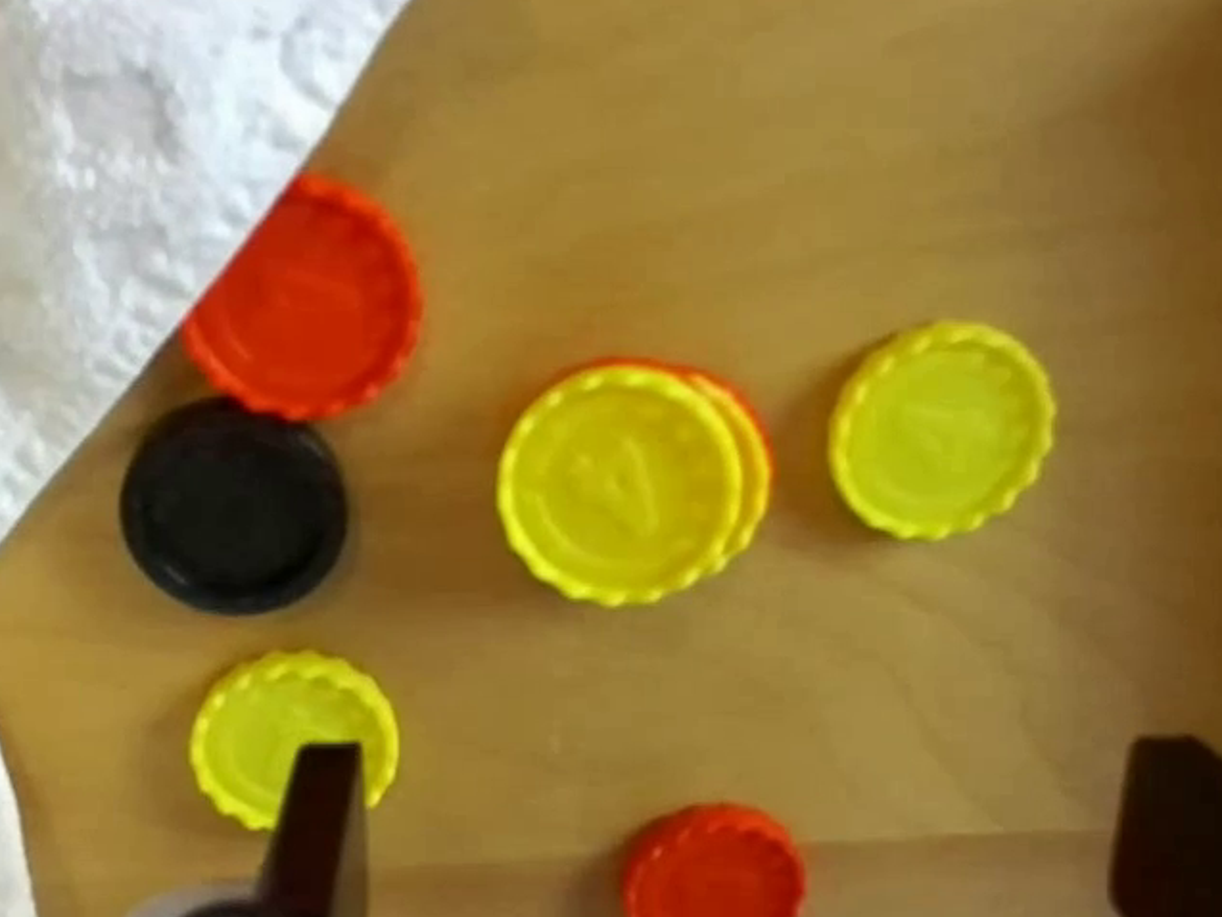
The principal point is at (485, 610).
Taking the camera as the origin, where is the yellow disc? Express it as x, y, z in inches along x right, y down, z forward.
(0.7, -0.7, 7.3)

